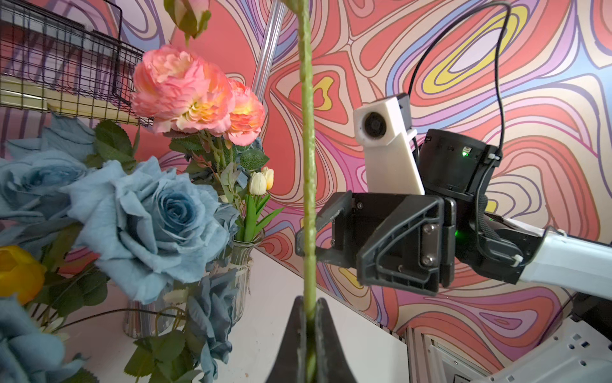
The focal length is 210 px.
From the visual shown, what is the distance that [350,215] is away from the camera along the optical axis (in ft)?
0.674

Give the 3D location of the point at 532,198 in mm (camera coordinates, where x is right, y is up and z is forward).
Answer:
(545, -22, 516)

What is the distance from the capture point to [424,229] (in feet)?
0.511

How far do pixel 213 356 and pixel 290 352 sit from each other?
0.492 feet

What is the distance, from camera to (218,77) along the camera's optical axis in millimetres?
184

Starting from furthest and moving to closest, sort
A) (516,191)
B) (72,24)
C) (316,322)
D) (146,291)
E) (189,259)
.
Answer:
(516,191) → (72,24) → (189,259) → (146,291) → (316,322)

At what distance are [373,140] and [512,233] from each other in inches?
7.32

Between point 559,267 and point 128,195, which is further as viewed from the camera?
point 559,267

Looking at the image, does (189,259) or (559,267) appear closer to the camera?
(189,259)

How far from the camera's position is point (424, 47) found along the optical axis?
21.66 inches

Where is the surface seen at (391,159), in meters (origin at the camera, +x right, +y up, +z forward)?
(0.078, 0.025, 0.197)

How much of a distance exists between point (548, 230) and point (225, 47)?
0.749m

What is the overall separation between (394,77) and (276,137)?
1.341ft

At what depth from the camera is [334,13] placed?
0.629 meters

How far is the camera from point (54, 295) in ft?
0.628

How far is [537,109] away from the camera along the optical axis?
19.25 inches

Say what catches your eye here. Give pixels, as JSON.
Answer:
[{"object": "glass vase", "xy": [238, 262]}]

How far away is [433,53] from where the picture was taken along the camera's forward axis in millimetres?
546
